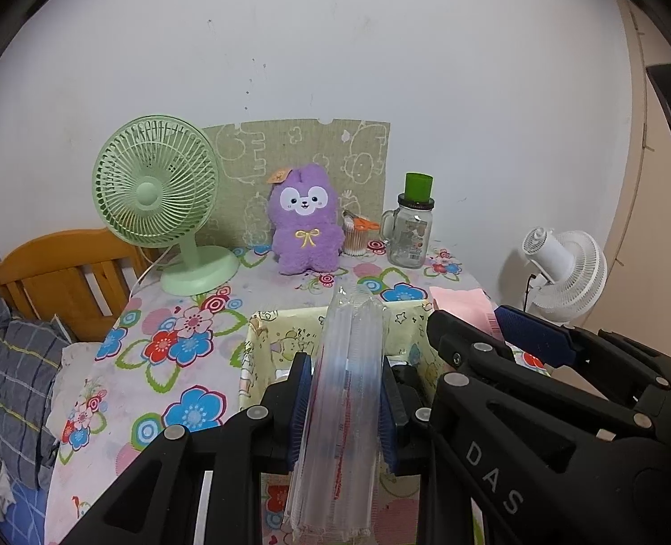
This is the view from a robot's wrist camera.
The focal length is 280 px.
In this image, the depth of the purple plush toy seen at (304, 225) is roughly 49.6 cm.
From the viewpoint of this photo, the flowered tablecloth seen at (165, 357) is 33.2 cm away.
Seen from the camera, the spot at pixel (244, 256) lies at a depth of 58.3 cm.
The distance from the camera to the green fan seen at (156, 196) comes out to 32.2 cm.
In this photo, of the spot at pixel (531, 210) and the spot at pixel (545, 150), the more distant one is the spot at pixel (531, 210).
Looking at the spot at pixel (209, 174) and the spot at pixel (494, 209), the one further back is the spot at pixel (494, 209).
